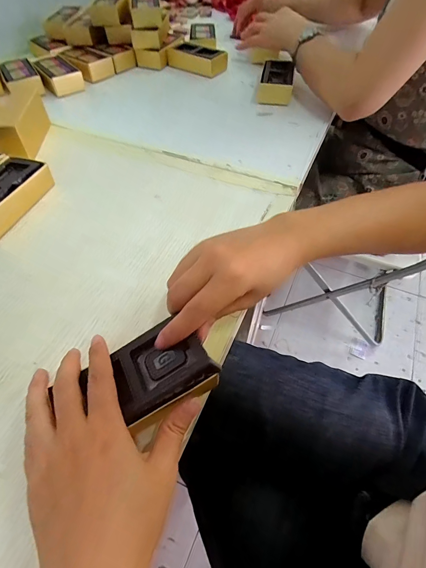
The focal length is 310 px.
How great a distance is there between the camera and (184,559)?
744 millimetres

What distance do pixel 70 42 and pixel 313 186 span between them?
1.938 feet

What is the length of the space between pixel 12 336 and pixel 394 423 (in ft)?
1.425

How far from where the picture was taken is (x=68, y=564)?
148mm

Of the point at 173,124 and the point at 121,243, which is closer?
the point at 121,243

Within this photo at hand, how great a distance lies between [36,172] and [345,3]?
2.685 feet

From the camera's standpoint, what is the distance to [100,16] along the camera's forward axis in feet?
1.944

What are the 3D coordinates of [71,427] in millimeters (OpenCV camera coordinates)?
(-86, 88, 187)

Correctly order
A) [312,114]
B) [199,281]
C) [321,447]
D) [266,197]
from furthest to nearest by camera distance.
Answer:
[312,114], [266,197], [321,447], [199,281]

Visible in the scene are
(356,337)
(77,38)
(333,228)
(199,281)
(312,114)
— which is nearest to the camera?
(199,281)

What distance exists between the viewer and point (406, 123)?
579 mm

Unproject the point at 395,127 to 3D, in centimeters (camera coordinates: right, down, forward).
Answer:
(35.6, -30.6, 59.8)

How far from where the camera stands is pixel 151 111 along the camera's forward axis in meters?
0.629

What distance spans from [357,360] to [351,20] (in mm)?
955

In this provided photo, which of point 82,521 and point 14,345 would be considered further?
point 14,345

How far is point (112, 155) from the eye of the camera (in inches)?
17.83

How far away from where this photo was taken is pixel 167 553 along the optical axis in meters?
0.744

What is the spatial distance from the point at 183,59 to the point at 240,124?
0.195 metres

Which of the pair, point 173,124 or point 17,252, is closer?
point 17,252

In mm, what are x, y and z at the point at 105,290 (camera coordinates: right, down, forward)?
(-111, 7, 316)

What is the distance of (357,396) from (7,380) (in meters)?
0.386

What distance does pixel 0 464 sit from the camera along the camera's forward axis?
0.730 ft

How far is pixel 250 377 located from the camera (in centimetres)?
34.2
